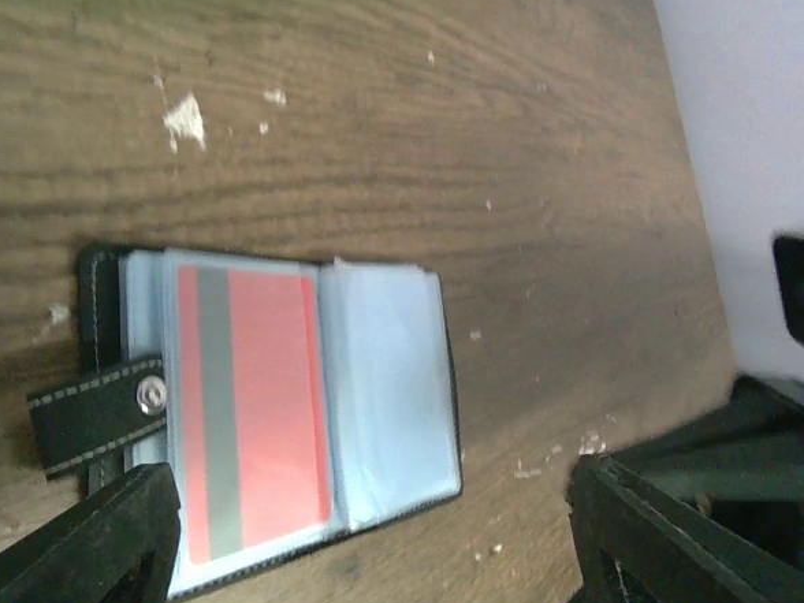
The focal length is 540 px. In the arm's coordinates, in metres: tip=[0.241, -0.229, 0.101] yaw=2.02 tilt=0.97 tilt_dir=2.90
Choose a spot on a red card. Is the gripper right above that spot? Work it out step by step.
Red card: at (255, 410)
Where the gripper would land: (187, 475)
Gap right in the picture ≈ 0.021 m
Gap up in the picture ≈ 0.019 m
Picture right, in the arm's axes = (cos(yaw), sin(yaw)) = (cos(2.02), sin(2.02)) = (-0.434, 0.901)
Picture up, in the arm's axes = (-sin(yaw), cos(yaw)) = (-0.901, -0.434)
Move = gap right · picture right + gap up · picture up = 0.021 · (-0.434, 0.901) + 0.019 · (-0.901, -0.434) = (-0.026, 0.011) m
Goal = tip + move = (0.241, -0.229) + (-0.026, 0.011) = (0.215, -0.218) m
Distance to move = √((-0.026)² + 0.011²) = 0.028 m
Lined up (within 0.02 m)? 0.028 ≥ 0.02, so no
